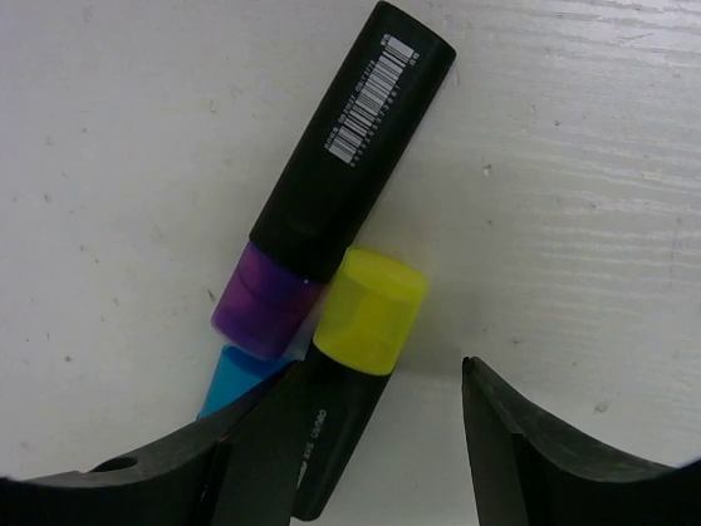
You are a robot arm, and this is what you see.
<question>Give an estimate of the distance between the purple-capped highlighter at pixel 366,119 and the purple cap at pixel 265,304. In centimetres, please. Round it.</question>
<answer>roughly 6 cm</answer>
<question>Work out whether the purple cap at pixel 265,304 or the purple-capped highlighter at pixel 366,119 is the more distant one.</question>
<answer>The purple cap is deeper.</answer>
<question>The yellow cap at pixel 377,294 less wide than 1 cm? True or false?</question>
<answer>false</answer>
